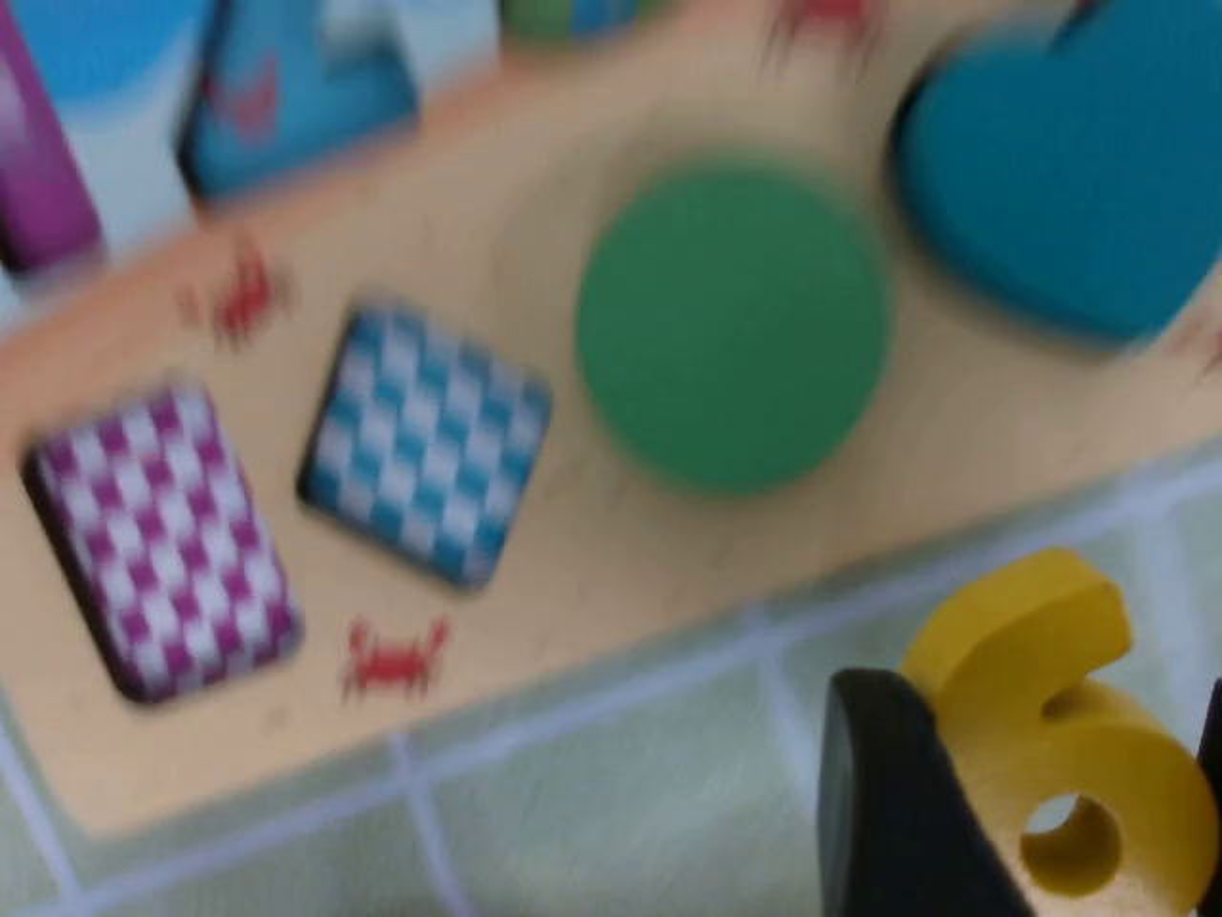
**Wider than 6 centimeters? I mean the magenta-and-white check at (163,541). Write 1 for yes and 0 for no.**
0

**How wide does the green disc measure, in centimeters?**
I'd put it at 3.3 centimeters.

**What's the physical length of the magenta-and-white check at (163,541), in centimeters?**
It's 3.4 centimeters long.

**I want to know how far the magenta-and-white check at (163,541) is from the teal heart at (1070,176). Report lengths in centimeters.**
That's roughly 10.7 centimeters.

